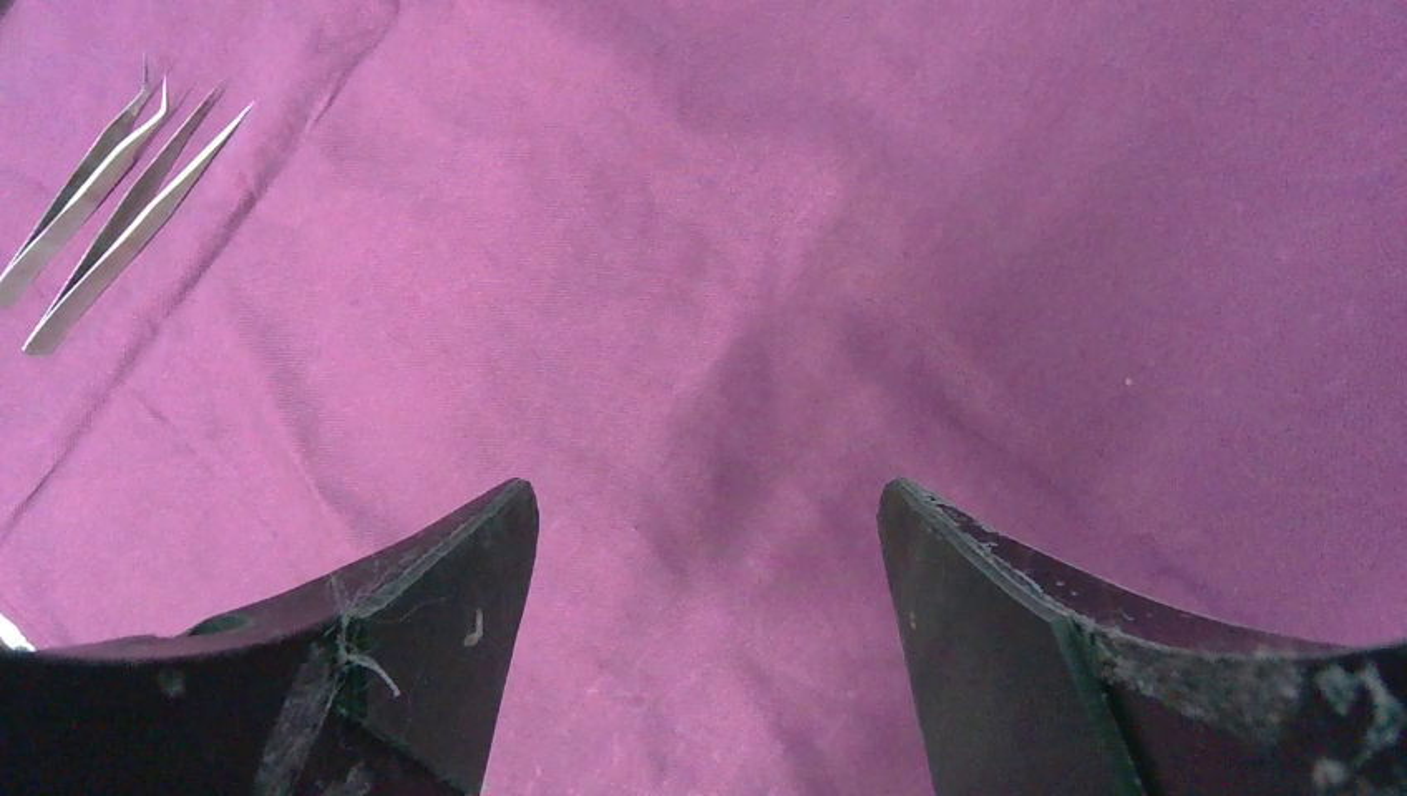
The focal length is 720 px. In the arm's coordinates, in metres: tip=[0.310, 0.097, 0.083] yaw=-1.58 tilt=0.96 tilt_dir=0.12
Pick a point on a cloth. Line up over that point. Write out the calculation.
Cloth: pixel (701, 261)
Where the gripper would land: (757, 480)
Gap right in the picture ≈ -0.017 m
Gap up in the picture ≈ 0.070 m
Picture right, in the arm's axes = (cos(yaw), sin(yaw)) = (cos(-1.58), sin(-1.58)) = (-0.009, -1.000)
Picture up, in the arm's axes = (-sin(yaw), cos(yaw)) = (1.000, -0.009)
Move = gap right · picture right + gap up · picture up = -0.017 · (-0.009, -1.000) + 0.070 · (1.000, -0.009) = (0.070, 0.016) m
New position = tip + move = (0.310, 0.097) + (0.070, 0.016) = (0.380, 0.113) m
Distance to move = √(0.070² + 0.016²) = 0.072 m
Already lined up (within 0.02 m)? 0.072 ≥ 0.02, so no
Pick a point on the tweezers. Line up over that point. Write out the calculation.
Tweezers: pixel (148, 206)
Where the gripper would land: (757, 480)
Gap right in the picture ≈ -0.235 m
Gap up in the picture ≈ 0.106 m
Picture right, in the arm's axes = (cos(yaw), sin(yaw)) = (cos(-1.58), sin(-1.58)) = (-0.009, -1.000)
Picture up, in the arm's axes = (-sin(yaw), cos(yaw)) = (1.000, -0.009)
Move = gap right · picture right + gap up · picture up = -0.235 · (-0.009, -1.000) + 0.106 · (1.000, -0.009) = (0.108, 0.234) m
New position = tip + move = (0.310, 0.097) + (0.108, 0.234) = (0.418, 0.331) m
Distance to move = √(0.108² + 0.234²) = 0.258 m
Already lined up (within 0.02 m)? 0.258 ≥ 0.02, so no
